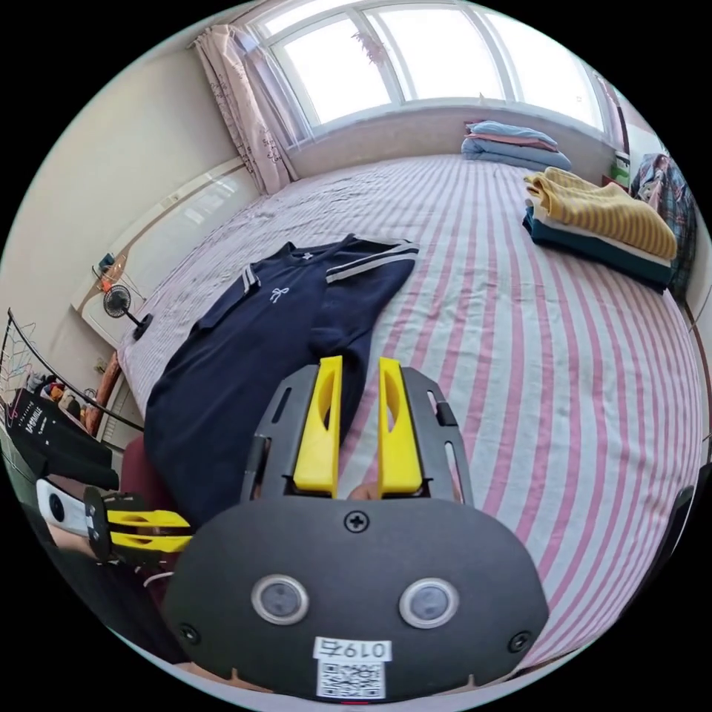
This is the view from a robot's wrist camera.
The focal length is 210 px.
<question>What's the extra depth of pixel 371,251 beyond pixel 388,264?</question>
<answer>By about 2.9 inches.</answer>
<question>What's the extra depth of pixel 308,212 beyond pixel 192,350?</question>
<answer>By about 15.4 inches.</answer>
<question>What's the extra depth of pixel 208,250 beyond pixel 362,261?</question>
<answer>By about 35.6 inches.</answer>
